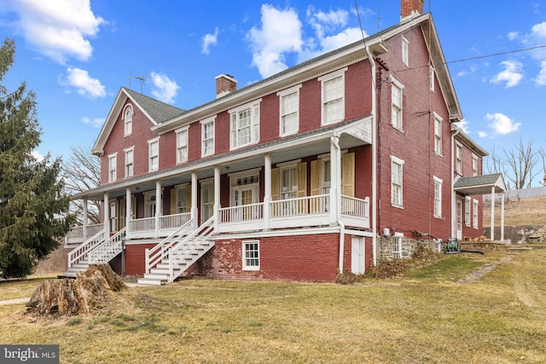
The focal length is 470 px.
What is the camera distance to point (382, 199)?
16156 millimetres

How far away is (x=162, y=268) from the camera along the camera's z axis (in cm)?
1612

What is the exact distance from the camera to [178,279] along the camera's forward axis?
16.4 meters

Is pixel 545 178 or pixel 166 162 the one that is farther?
pixel 545 178

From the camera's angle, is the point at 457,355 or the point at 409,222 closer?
the point at 457,355

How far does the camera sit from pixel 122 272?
21.1m

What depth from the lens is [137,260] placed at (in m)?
21.0

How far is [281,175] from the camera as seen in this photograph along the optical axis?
1839 centimetres

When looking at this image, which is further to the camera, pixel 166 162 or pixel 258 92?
pixel 166 162

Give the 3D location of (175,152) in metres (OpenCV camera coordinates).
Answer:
(-4.90, -1.50, 23.83)

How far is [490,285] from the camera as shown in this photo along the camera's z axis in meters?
12.2

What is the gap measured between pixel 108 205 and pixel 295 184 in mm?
12655

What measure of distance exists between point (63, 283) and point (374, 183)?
405 inches

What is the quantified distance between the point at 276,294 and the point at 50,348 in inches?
220

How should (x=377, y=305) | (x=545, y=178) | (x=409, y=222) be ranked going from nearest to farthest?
(x=377, y=305) → (x=409, y=222) → (x=545, y=178)

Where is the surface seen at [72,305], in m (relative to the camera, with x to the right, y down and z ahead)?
(-3.47, 2.14, 8.23)

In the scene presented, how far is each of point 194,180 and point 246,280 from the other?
5171 millimetres

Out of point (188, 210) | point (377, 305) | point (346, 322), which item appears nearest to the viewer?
point (346, 322)

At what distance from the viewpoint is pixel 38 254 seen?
68.2ft

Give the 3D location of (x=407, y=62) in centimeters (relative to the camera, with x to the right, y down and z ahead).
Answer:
(537, -477, 1895)

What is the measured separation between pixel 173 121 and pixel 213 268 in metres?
9.13

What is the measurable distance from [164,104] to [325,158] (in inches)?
591

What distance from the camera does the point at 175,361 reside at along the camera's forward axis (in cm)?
578
